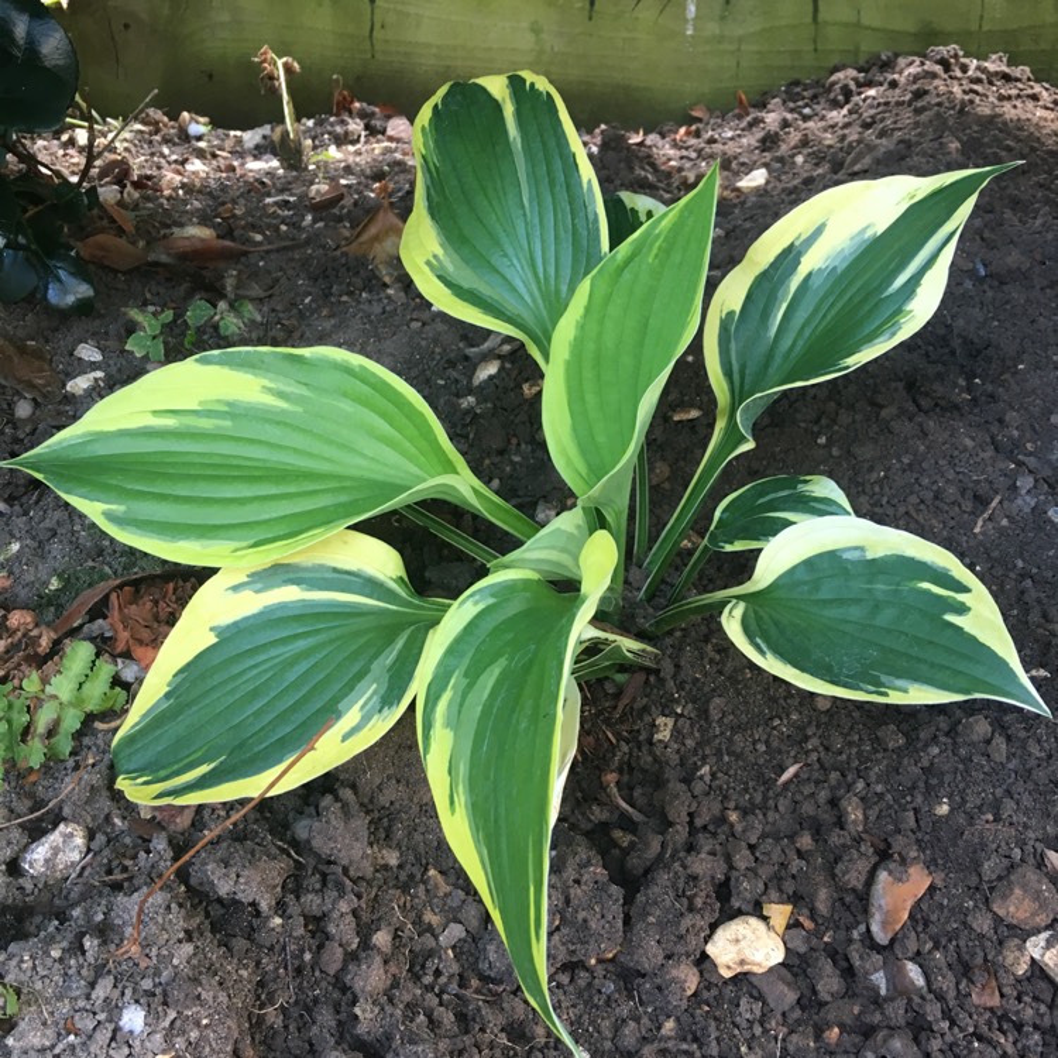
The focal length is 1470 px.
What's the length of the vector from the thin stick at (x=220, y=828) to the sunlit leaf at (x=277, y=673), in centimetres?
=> 6.9
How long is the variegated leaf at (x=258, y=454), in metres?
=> 0.189
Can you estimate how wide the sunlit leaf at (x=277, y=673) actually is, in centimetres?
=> 9.5
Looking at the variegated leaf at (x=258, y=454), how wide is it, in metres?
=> 0.090
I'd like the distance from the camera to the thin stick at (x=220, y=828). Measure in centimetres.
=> 59.2
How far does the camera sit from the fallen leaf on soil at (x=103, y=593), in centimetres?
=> 68.9
